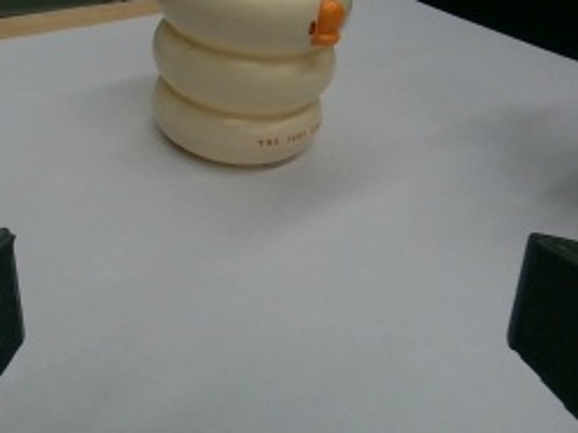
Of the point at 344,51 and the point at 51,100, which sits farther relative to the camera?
the point at 344,51

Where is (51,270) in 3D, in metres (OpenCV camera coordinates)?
(-0.099, 0.023, 0.197)

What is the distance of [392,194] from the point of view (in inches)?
11.58

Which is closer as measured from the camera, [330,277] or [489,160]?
[330,277]

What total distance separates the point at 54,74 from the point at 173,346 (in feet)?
0.788

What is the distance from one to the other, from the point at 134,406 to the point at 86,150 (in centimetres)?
15.9

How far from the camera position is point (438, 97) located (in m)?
0.413

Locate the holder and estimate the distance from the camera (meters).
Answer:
(249,51), 0.237 meters

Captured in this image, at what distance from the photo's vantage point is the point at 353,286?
0.758 ft

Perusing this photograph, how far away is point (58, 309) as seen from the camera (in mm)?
183

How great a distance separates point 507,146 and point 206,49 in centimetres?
22.9

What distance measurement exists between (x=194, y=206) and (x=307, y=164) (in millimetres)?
81

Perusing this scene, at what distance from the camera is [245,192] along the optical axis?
0.268 metres

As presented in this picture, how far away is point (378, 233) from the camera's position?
26.4cm

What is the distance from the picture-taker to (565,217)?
0.312 meters

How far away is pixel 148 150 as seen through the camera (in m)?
0.279

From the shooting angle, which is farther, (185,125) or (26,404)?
(185,125)

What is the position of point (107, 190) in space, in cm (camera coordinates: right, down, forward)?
(-9.3, -1.4, 24.5)
